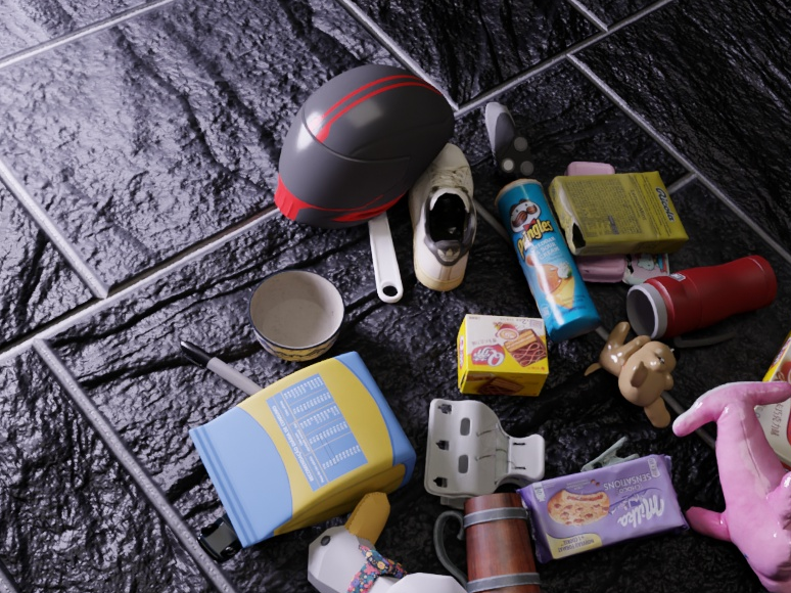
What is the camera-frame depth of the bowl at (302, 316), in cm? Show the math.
Opposite edges: (249, 314), (344, 314)
True size across the line of sight ≈ 11.8 cm
Size in pixels = 344 - 249 = 95 px
Focal length ≈ 940 px
Distance = focal length * true size / size in pixels = 940 * 11.8 / 95 = 116.8 cm
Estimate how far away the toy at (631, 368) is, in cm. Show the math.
Opposite edges: (591, 364), (670, 423)
True size across the line of sight ≈ 12.7 cm
Size in pixels = sqrt((670 - 591)^2 + (423 - 364)^2) = 99 px
Distance = focal length * true size / size in pixels = 940 * 12.7 / 99 = 120.6 cm
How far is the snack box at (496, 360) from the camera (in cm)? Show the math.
Opposite edges: (456, 354), (547, 354)
True size across the line of sight ≈ 11.5 cm
Size in pixels = 547 - 456 = 91 px
Distance = focal length * true size / size in pixels = 940 * 11.5 / 91 = 118.8 cm
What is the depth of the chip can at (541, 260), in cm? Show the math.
Opposite edges: (514, 180), (577, 336)
True size across the line of sight ≈ 22.6 cm
Size in pixels = sqrt((577 - 514)^2 + (336 - 180)^2) = 168 px
Distance = focal length * true size / size in pixels = 940 * 22.6 / 168 = 126.5 cm
